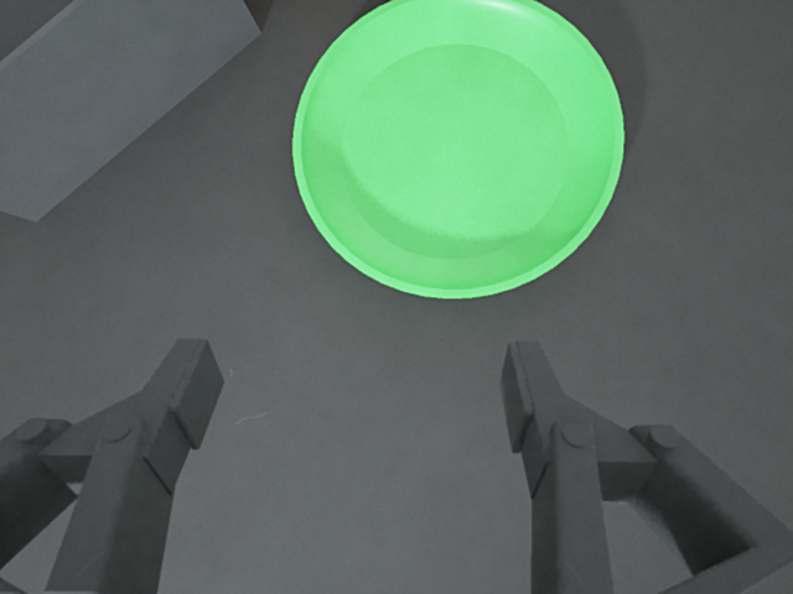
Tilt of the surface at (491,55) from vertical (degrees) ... 88
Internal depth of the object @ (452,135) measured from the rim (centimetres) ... 1.6
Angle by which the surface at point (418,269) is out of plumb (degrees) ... 55
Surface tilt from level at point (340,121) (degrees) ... 29
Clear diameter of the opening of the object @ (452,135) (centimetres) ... 16.7
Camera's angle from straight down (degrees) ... 8
